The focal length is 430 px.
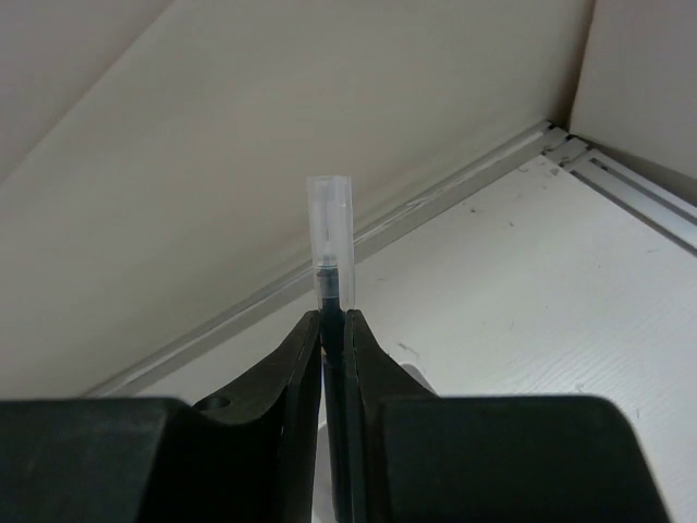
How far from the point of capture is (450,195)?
19.96 inches

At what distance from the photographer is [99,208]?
1.135ft

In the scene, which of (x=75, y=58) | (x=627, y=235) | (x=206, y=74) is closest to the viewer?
(x=75, y=58)

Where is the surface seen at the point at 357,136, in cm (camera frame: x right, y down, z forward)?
(0.7, -12.3, 41.5)

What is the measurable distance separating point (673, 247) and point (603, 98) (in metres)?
0.18

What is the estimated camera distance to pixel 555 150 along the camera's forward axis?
1.685 ft

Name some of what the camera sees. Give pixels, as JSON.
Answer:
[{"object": "clear cap", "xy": [329, 233]}]

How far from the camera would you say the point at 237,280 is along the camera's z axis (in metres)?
0.48

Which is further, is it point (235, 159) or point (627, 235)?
point (627, 235)

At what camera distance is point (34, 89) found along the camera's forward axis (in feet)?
0.88

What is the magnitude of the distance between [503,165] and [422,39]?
20.1cm

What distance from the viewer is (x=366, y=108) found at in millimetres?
397

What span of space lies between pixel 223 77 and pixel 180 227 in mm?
143

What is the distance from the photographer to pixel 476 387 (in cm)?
36.4

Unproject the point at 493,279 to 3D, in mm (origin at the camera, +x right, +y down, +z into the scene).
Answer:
(141, 15, 423)

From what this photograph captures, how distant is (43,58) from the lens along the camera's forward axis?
25.9 centimetres

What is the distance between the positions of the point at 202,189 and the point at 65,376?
0.27 metres

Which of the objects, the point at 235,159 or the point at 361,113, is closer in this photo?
the point at 235,159
